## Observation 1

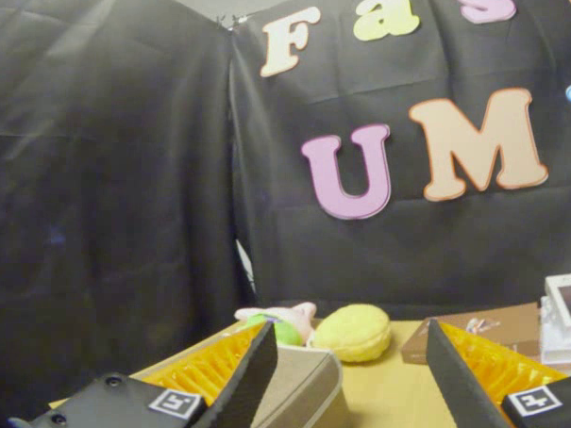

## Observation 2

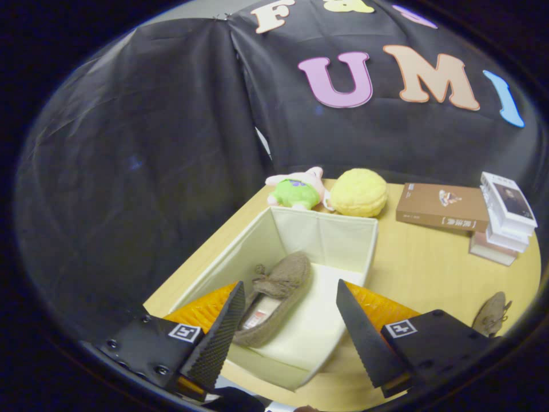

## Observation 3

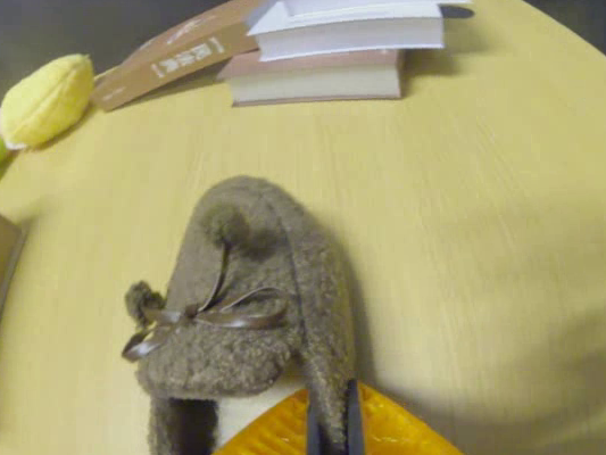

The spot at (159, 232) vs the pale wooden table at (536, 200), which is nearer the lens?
the pale wooden table at (536, 200)
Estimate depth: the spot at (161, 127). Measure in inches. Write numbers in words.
fifteen inches
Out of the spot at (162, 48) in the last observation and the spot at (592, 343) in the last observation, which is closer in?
the spot at (592, 343) in the last observation
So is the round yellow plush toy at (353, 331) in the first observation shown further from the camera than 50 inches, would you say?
no
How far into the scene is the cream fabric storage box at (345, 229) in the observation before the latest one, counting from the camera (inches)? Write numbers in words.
eleven inches
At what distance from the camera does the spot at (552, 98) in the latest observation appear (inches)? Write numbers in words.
ten inches
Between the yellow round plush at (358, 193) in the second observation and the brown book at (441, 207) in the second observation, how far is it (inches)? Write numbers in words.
ten inches
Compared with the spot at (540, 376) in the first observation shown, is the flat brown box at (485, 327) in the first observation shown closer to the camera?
no
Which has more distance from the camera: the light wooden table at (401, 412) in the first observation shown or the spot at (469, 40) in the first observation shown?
the spot at (469, 40) in the first observation shown
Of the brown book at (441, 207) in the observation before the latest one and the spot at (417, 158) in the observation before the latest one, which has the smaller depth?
the brown book at (441, 207) in the observation before the latest one
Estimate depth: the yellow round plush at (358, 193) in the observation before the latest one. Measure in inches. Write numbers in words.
eighteen inches
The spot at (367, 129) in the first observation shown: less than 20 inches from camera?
no
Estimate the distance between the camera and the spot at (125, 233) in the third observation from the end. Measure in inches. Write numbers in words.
thirty-three inches
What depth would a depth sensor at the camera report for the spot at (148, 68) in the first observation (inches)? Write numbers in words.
thirty-seven inches
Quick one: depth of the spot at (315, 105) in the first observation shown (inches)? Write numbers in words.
forty-two inches
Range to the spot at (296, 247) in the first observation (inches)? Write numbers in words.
forty-six inches
